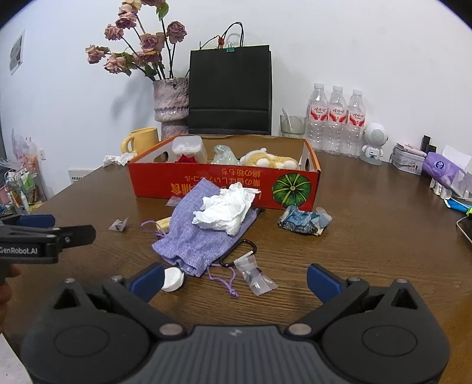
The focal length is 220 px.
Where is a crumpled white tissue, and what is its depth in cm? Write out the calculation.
Location: (227, 210)
Endpoints: (207, 197), (244, 217)
Span in the image = sqrt((244 - 207)**2 + (217 - 197)**2) = 42 px
True span ~ 5.5 cm
Distance = focal length * true span / span in the image = 220 * 5.5 / 42 = 28.8 cm
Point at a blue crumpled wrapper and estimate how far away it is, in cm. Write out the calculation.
Location: (304, 221)
Endpoints: (279, 217), (330, 223)
Span in the image = sqrt((330 - 279)**2 + (223 - 217)**2) = 51 px
True span ~ 7.5 cm
Distance = focal length * true span / span in the image = 220 * 7.5 / 51 = 32.4 cm
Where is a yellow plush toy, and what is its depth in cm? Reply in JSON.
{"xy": [268, 159], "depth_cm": 40.2}
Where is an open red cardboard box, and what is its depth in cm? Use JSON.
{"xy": [160, 180], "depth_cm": 36.6}
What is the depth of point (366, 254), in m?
0.257
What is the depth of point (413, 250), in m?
0.252
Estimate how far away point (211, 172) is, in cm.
33.8
